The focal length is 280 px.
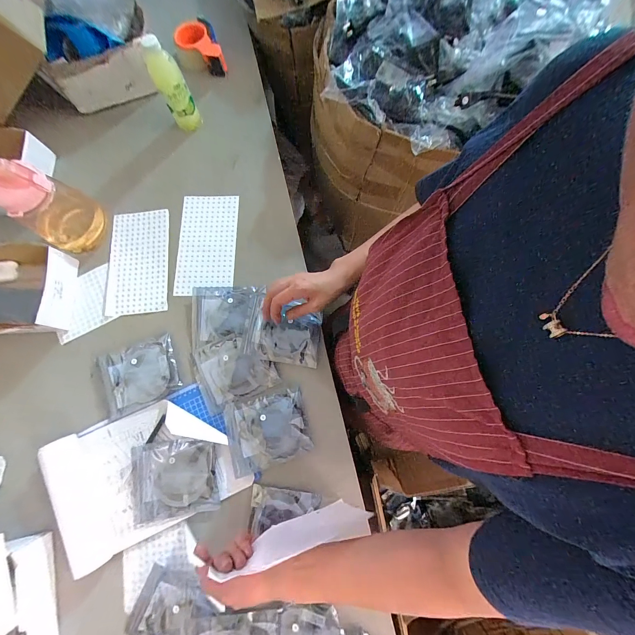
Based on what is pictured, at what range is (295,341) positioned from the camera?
0.553 meters

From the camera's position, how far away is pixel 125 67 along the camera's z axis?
0.657 m

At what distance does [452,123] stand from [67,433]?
0.936 meters

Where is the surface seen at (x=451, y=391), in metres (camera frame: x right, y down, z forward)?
(0.112, 0.062, 0.238)

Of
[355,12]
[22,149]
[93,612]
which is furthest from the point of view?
[22,149]

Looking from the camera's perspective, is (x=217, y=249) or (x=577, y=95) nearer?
(x=577, y=95)

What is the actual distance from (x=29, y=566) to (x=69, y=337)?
1.260ft

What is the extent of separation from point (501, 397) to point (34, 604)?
2.404ft

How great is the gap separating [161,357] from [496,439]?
0.559 metres

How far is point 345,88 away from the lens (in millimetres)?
548

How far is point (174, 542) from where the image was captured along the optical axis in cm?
49.6

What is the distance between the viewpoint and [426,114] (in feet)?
1.759

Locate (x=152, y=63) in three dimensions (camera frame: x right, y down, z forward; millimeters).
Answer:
(-329, -504, 563)

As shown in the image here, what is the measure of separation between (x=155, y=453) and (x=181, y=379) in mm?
135

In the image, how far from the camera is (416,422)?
296 mm

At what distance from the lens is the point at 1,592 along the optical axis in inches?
16.49

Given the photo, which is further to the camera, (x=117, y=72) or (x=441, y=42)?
(x=117, y=72)

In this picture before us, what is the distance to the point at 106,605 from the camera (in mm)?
476

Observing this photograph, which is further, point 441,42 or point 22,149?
point 22,149

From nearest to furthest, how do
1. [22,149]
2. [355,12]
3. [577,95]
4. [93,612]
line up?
[577,95]
[93,612]
[355,12]
[22,149]

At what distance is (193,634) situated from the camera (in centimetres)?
43.8

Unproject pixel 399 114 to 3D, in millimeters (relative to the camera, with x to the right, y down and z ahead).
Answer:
(155, -384, 535)

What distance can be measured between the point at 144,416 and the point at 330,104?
2.316 feet
